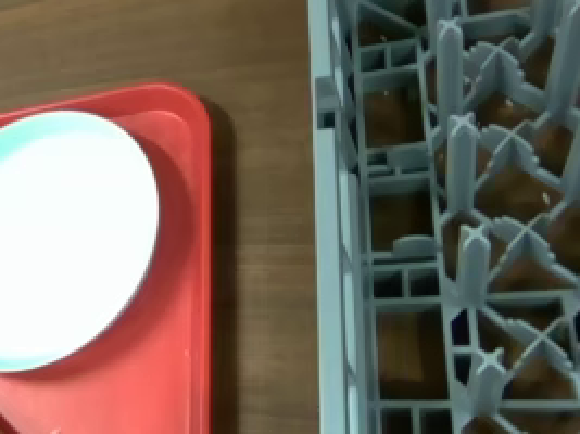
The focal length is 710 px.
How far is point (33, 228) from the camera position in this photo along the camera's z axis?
0.453 meters

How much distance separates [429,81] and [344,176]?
4.75 inches

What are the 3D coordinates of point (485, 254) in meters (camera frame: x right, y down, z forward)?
(0.077, 0.016, 0.313)

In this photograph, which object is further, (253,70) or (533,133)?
(253,70)

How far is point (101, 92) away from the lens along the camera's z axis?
0.500 m

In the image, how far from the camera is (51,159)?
0.473m

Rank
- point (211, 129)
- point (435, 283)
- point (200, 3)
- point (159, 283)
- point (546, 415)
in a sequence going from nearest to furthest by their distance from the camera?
point (546, 415)
point (435, 283)
point (159, 283)
point (211, 129)
point (200, 3)

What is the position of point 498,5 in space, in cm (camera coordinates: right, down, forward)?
(11.5, -12.2, 45.1)

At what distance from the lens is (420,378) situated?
368 millimetres

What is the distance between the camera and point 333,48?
36.1 centimetres

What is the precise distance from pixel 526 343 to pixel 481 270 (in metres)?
0.054

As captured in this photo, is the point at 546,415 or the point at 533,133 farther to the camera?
the point at 533,133

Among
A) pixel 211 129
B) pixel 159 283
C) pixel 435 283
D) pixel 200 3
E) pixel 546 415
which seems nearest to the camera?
pixel 546 415

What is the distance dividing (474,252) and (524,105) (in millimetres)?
139

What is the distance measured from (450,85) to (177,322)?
0.193 metres

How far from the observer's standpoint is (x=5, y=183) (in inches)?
18.62

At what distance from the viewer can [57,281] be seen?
1.416 feet

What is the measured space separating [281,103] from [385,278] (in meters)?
0.143

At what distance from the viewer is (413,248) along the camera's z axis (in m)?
0.380

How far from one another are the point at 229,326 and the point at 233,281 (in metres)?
0.028

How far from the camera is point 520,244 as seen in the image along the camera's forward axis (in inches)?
14.37

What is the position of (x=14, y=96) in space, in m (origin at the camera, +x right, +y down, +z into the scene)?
(-0.211, -0.094, 0.517)
